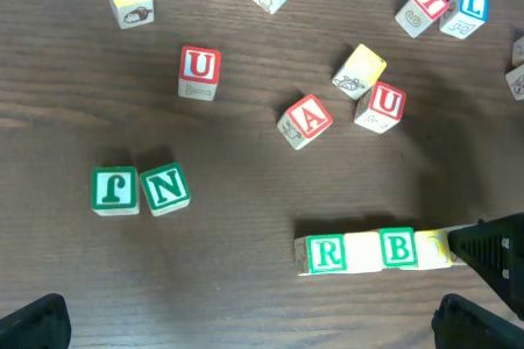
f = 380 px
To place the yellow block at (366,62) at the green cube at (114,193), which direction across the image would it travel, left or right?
left
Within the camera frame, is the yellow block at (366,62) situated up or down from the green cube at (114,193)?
up
